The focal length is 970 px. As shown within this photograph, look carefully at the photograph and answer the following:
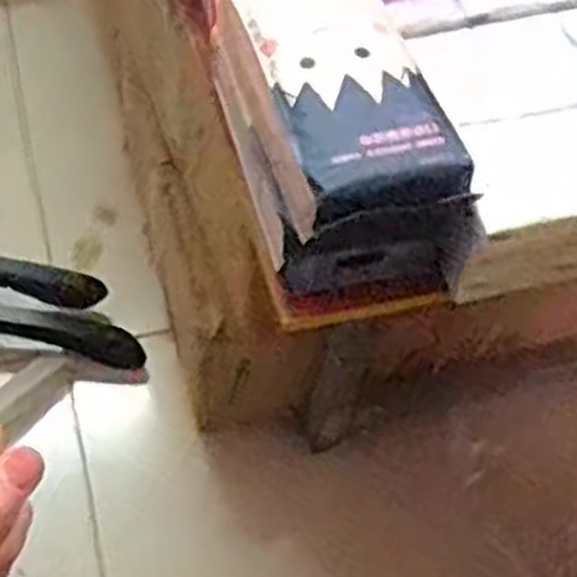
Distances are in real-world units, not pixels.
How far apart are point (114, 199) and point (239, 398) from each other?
35.8cm

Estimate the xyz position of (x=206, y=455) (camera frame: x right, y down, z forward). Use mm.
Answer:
(-84, 168, 990)

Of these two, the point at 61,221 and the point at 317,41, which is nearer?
the point at 317,41

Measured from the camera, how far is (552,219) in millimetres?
522

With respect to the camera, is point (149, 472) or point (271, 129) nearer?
point (271, 129)

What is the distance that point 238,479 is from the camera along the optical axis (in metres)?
0.974

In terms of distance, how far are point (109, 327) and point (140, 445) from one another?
0.138 metres

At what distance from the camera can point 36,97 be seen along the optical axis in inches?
51.54

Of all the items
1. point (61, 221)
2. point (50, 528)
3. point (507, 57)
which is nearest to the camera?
point (507, 57)

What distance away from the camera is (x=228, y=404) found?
38.51 inches

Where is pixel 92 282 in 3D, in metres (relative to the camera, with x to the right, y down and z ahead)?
(-0.217, -0.006, 1.061)

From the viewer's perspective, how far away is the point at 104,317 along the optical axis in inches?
41.45

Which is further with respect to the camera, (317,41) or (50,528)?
(50,528)

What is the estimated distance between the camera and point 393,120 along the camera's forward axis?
511mm

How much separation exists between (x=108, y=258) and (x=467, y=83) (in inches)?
24.96

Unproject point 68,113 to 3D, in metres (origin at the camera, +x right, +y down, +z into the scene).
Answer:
(-0.298, -0.237, 1.291)

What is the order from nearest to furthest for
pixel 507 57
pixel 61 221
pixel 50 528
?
1. pixel 507 57
2. pixel 50 528
3. pixel 61 221

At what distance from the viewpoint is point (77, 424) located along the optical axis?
0.993 metres

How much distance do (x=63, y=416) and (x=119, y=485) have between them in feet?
0.313

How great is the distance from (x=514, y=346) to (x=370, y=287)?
482 mm

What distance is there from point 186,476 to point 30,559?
0.171 m

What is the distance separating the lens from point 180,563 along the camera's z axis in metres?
0.931

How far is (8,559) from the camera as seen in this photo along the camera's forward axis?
0.397 m
